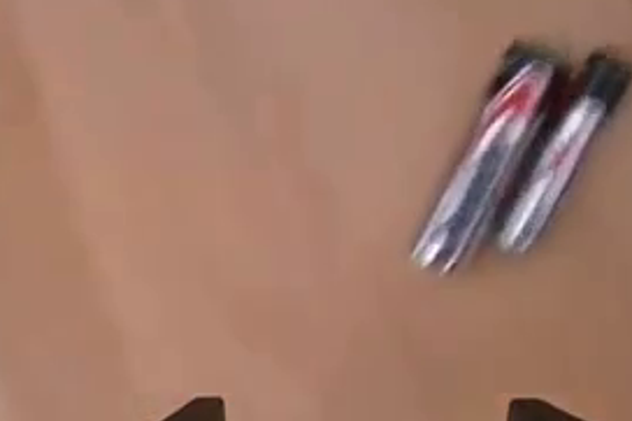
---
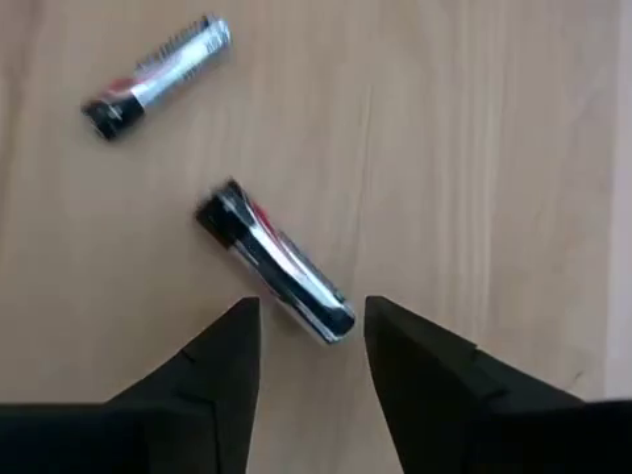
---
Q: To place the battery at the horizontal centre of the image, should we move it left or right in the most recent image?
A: Right.
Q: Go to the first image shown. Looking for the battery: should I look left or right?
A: Right.
